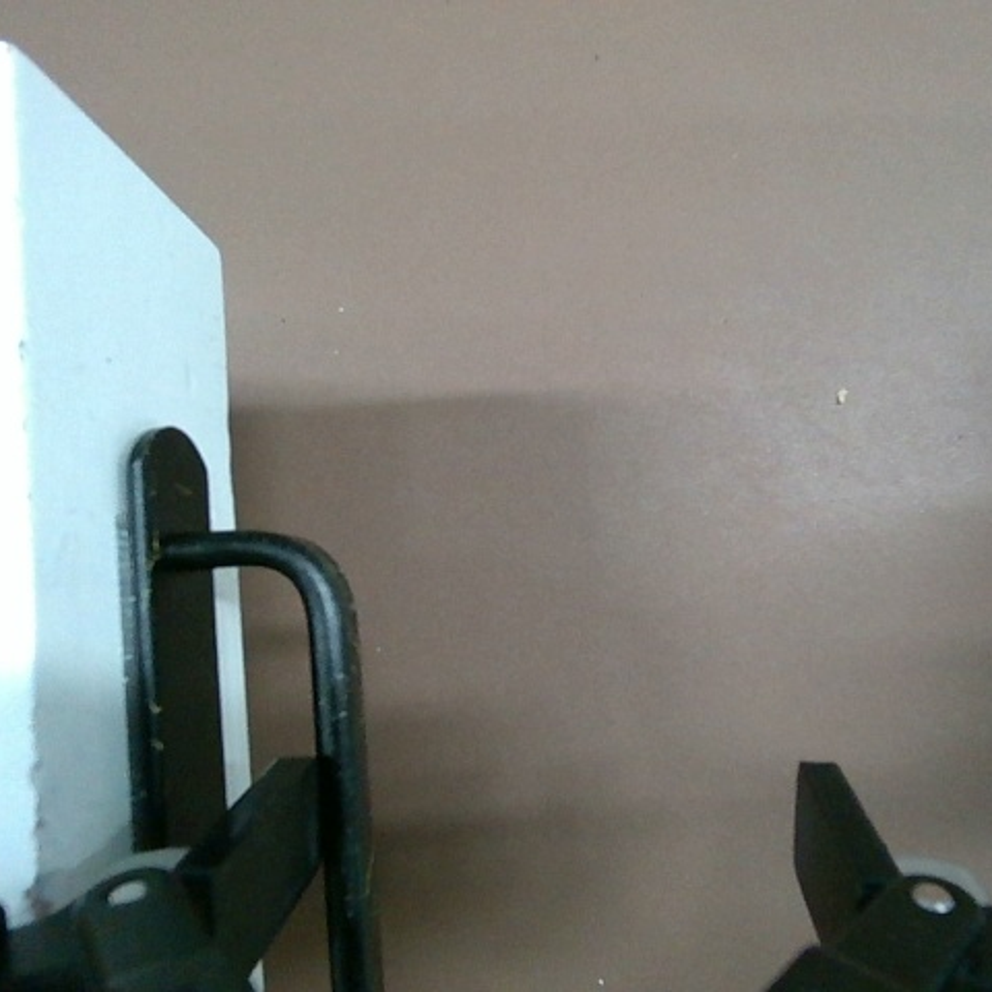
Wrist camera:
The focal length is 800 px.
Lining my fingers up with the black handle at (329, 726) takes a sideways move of 4.0cm to the left.
